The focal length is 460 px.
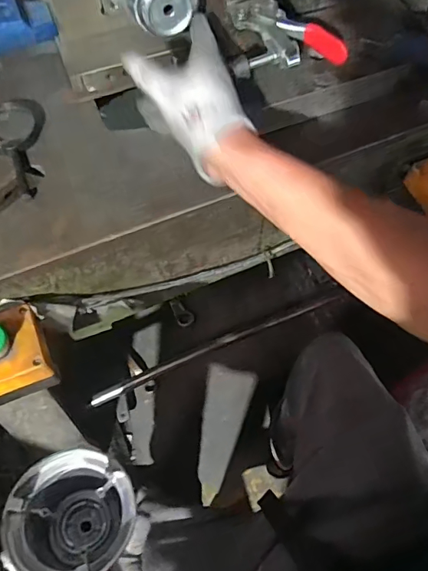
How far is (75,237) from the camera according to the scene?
0.463 meters

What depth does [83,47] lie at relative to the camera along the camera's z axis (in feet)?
1.748

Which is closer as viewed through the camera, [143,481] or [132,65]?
[132,65]

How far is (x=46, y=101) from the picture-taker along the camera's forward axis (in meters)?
0.543

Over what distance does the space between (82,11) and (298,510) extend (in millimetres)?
606

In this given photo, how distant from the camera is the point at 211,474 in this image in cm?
107.0

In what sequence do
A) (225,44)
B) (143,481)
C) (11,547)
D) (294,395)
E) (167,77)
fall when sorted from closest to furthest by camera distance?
(11,547)
(167,77)
(225,44)
(294,395)
(143,481)

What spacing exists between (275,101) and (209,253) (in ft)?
0.623

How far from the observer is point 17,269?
44.7cm

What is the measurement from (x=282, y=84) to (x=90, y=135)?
0.693ft

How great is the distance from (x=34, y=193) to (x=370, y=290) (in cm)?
34.4

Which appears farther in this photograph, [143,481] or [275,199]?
[143,481]

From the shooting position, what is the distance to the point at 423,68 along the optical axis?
1.652 ft

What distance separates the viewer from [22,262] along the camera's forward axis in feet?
1.475

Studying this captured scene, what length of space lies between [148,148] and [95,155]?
0.057 metres

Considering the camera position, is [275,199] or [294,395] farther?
[294,395]

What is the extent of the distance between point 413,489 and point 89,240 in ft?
1.483

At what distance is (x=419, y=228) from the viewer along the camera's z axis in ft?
1.130

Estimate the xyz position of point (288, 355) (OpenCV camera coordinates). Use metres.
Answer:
(0.175, 0.165, 1.075)

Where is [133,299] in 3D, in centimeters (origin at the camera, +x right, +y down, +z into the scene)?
(-9.9, 1.8, 57.9)

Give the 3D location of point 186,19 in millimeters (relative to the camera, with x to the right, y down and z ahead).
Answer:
(-26, -255, 453)

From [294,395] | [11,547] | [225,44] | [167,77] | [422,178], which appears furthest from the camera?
[294,395]

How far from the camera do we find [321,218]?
0.360 meters
